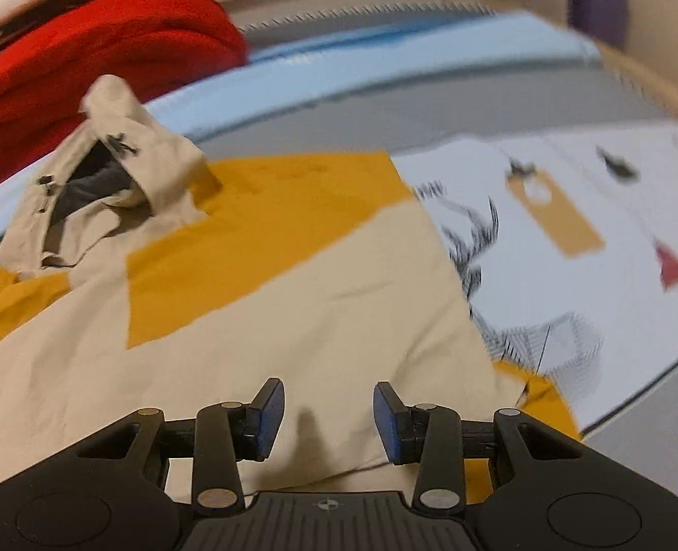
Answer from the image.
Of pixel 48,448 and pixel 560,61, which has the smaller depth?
pixel 48,448

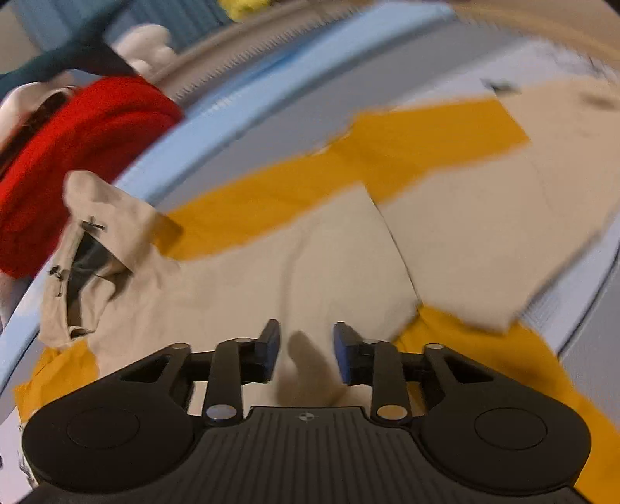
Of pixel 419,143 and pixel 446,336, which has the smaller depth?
pixel 446,336

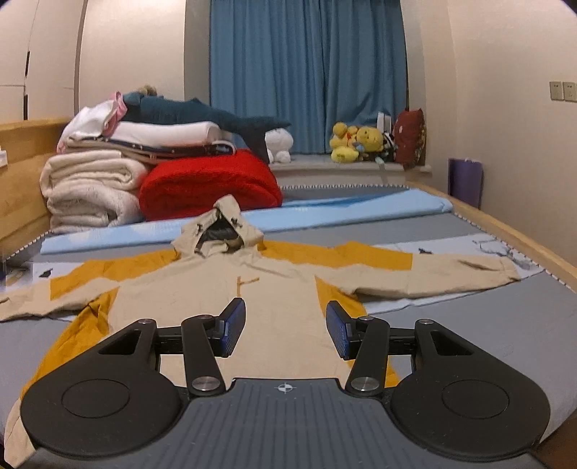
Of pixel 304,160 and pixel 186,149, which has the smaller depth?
pixel 186,149

